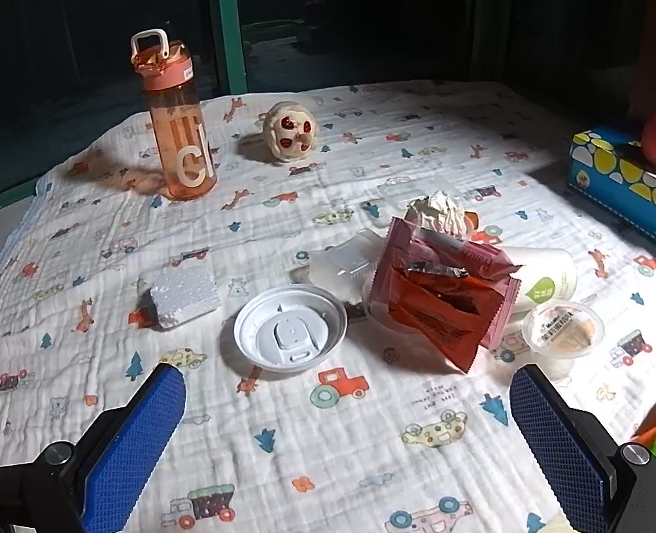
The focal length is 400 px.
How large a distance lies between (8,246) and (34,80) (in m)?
0.308

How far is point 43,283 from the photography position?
42.1 centimetres

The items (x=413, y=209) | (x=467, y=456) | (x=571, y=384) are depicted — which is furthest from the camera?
(x=413, y=209)

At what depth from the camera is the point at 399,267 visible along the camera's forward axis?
30.3cm

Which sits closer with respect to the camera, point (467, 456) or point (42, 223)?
point (467, 456)

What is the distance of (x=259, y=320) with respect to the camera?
36.2 centimetres

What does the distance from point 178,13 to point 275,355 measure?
2.019 ft

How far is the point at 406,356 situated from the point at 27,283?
1.555 ft

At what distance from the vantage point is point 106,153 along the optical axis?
0.646 m

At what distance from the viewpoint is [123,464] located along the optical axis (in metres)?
0.075

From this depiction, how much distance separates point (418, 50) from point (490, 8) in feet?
0.756

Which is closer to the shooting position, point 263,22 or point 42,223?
point 42,223

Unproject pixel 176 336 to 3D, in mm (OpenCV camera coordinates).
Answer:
(-140, 65, 352)

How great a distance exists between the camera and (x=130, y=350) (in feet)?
1.117

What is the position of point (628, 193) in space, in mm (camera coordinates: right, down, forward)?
(380, -90, 400)

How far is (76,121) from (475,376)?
75.8 centimetres

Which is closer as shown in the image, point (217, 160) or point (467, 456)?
point (467, 456)

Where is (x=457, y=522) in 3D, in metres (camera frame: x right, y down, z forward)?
(0.080, 0.164, 0.210)

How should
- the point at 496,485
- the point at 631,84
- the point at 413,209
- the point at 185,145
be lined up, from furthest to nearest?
the point at 631,84, the point at 185,145, the point at 413,209, the point at 496,485

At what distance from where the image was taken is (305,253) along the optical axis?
432 millimetres

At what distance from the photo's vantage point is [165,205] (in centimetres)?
52.7

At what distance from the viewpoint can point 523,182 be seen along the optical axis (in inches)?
20.34

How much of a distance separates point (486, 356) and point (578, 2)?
78.3 cm
